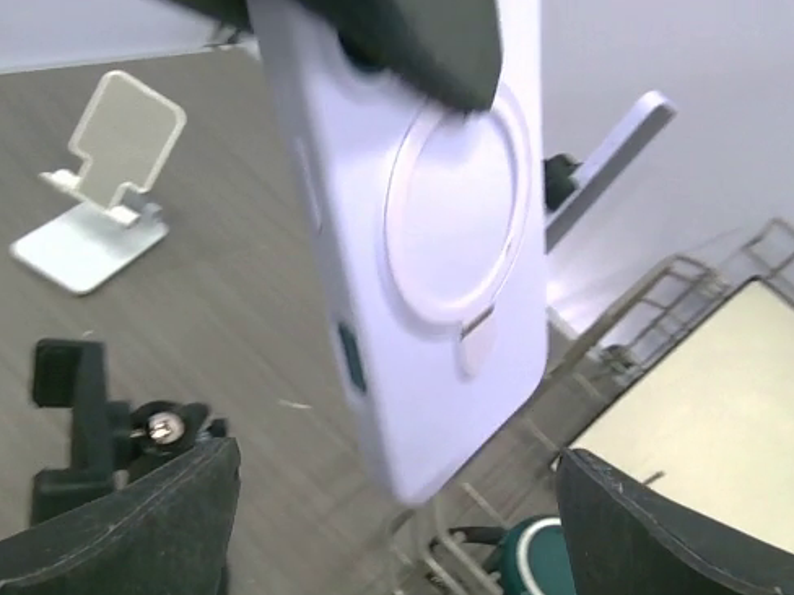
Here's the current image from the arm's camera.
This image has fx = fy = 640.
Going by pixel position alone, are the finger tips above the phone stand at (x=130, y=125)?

No.

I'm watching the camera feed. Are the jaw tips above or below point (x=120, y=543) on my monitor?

In the 2D image, the jaw tips are above point (x=120, y=543).

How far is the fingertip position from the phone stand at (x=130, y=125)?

Distance from the claw tips to the phone stand at (x=130, y=125) is estimated at 41.9 cm.

